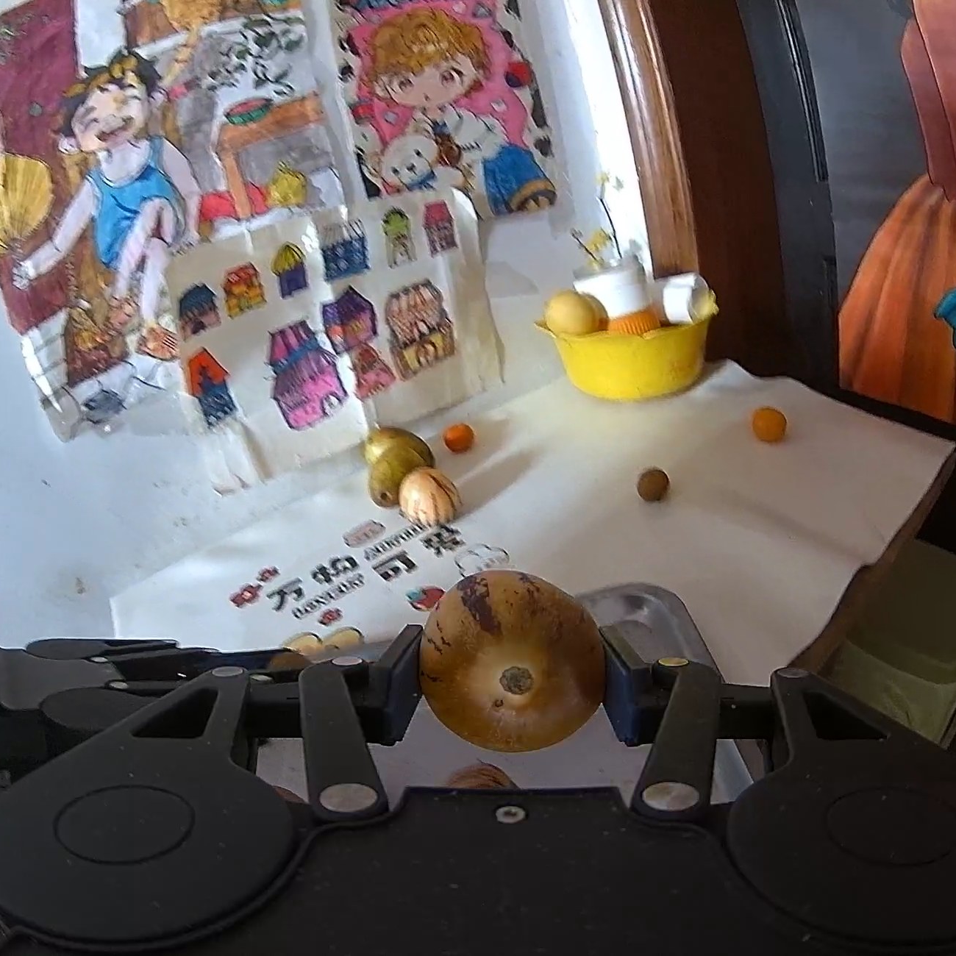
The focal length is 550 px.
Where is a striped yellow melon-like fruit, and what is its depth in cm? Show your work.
Position in the image: (510, 655)
Endpoints: (420, 661), (604, 661)
Size in pixels = 604 - 420 = 184 px
True size ≈ 4.1 cm
Depth = focal length · true size / size in pixels = 550 · 4.1 / 184 = 12.3 cm
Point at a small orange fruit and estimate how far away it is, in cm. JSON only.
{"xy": [768, 420], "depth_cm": 47.4}
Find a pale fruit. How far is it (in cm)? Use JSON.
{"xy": [571, 313], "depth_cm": 54.7}
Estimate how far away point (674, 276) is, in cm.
64.2
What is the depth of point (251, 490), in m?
0.547
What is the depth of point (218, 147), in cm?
39.4
